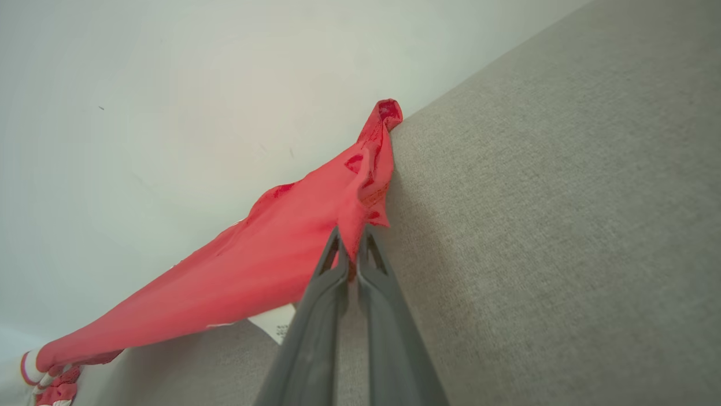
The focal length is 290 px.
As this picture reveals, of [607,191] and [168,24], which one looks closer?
[607,191]

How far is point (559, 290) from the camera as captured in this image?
122 millimetres

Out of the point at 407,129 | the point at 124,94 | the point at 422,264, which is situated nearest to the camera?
the point at 422,264

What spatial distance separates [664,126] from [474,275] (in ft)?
0.420

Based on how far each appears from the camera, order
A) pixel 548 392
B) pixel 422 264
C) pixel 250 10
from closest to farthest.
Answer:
pixel 548 392
pixel 422 264
pixel 250 10

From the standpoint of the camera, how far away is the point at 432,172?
9.01 inches

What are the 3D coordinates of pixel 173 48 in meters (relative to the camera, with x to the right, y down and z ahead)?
(-0.273, -0.224, 0.424)

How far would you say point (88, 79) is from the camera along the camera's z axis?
440 millimetres

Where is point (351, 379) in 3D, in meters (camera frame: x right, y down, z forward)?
(-0.005, 0.097, 0.148)

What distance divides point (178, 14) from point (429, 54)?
356 mm

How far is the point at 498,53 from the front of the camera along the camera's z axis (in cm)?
43.7

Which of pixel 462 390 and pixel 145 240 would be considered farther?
pixel 145 240

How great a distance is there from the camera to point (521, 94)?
234mm

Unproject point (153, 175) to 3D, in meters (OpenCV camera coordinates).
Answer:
(-0.391, -0.052, 0.538)

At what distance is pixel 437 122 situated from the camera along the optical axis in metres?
0.284

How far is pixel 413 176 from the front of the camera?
0.240 metres

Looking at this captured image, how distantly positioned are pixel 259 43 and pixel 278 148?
6.36 inches

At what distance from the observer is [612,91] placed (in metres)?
0.182

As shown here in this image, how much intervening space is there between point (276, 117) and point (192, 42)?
150 mm

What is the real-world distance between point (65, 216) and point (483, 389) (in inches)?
32.64

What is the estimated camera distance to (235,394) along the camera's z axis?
188mm

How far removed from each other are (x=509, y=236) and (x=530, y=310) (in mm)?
43

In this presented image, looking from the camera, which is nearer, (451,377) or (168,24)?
(451,377)
